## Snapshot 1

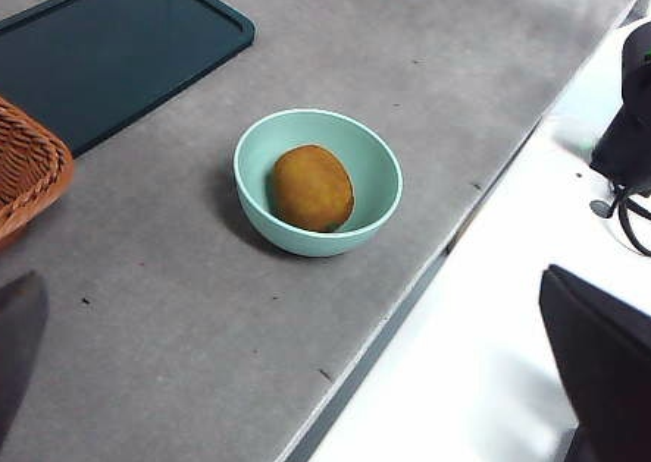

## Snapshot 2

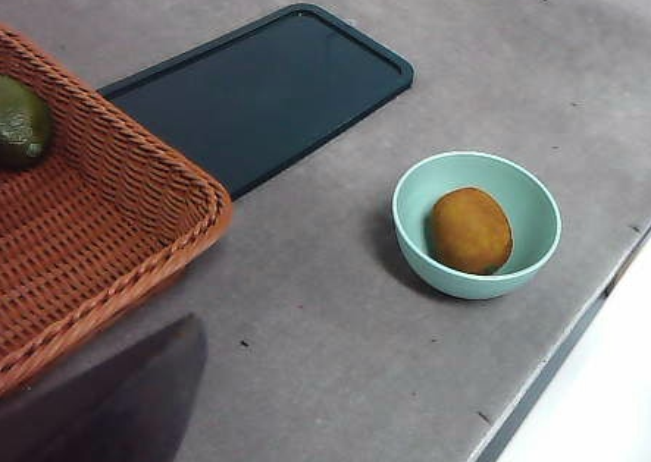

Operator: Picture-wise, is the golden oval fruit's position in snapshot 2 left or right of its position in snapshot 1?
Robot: Right
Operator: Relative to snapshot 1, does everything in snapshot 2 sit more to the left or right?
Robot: Right
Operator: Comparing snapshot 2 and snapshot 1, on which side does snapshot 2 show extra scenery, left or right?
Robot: Left
